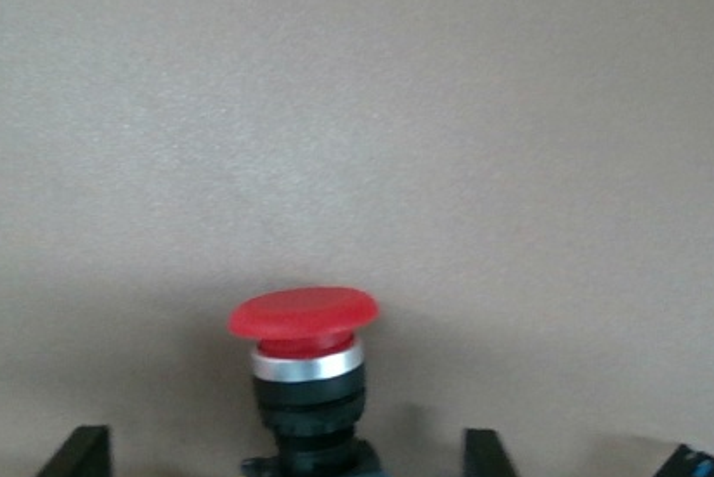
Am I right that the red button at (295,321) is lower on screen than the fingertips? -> no
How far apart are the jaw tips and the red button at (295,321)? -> roughly 3.4 centimetres
